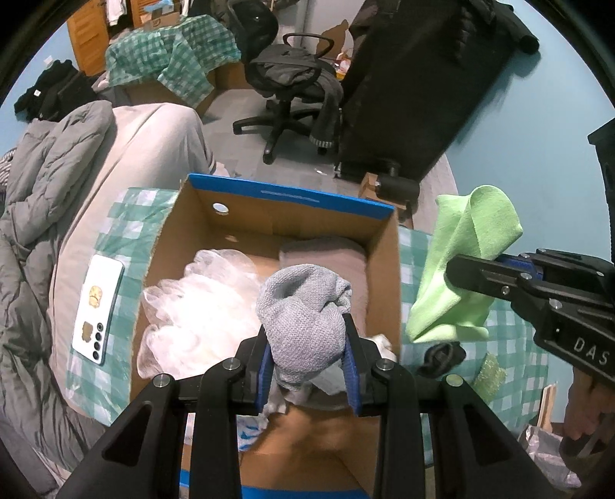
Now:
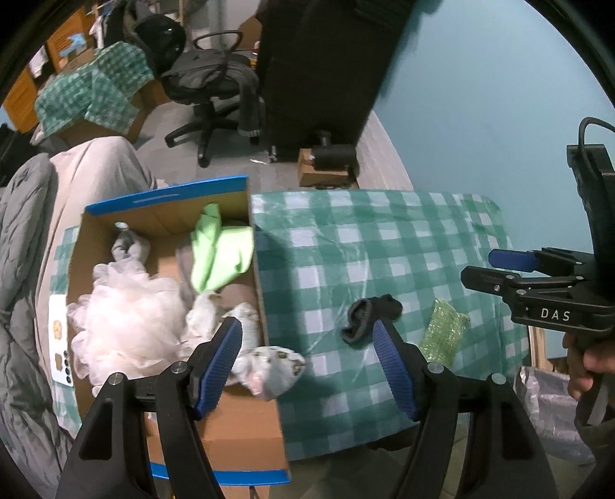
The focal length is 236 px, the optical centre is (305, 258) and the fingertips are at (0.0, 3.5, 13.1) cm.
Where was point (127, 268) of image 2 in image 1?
[233, 262]
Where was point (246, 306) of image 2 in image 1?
[384, 338]
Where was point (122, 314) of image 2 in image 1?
[234, 320]
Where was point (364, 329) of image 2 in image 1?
[442, 370]
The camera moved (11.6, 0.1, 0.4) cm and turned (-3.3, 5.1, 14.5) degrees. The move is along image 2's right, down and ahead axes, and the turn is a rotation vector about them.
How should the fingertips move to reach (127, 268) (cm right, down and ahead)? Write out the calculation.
In image 1: (233, 262)
Lens distortion: too large to triangulate
Depth ~ 21.4 cm
Right of the camera ~ -20.6 cm
Down from the camera ~ 1.2 cm
From the fingertips = (right, down, depth) - fingertips = (-20.6, 1.2, 21.4) - (0.0, 3.5, 13.1) = (-20.6, -2.3, 8.3) cm
Would closing now pinch that exact spot? no
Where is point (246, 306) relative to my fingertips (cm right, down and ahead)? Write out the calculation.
In image 1: (384, 338)
Lens distortion: too large to triangulate
Depth ~ 19.4 cm
Right of the camera ~ -5.1 cm
Down from the camera ~ 4.0 cm
From the fingertips = (right, down, depth) - fingertips = (-5.1, 4.0, 19.4) - (0.0, 3.5, 13.1) = (-5.1, 0.5, 6.3) cm
Would closing now pinch that exact spot? no
